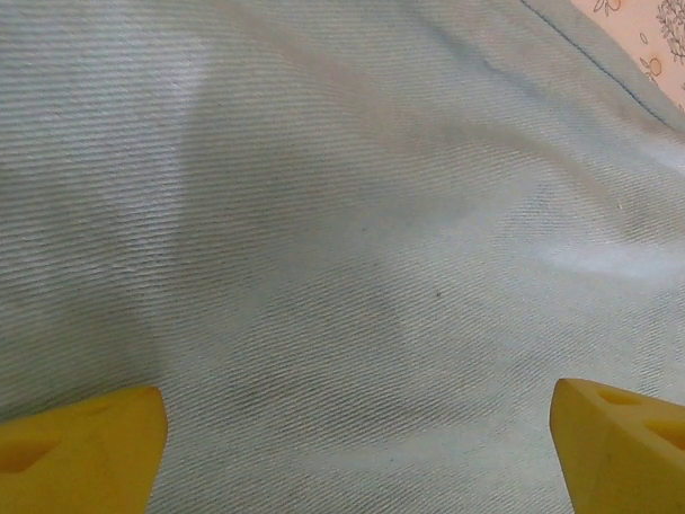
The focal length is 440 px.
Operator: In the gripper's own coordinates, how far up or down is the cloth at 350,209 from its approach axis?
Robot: up by 0.9 in
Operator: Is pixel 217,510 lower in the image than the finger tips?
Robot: yes
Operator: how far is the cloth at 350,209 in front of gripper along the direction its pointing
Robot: approx. 2.2 in
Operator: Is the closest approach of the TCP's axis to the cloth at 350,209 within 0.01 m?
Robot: no
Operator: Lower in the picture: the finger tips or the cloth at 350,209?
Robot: the finger tips
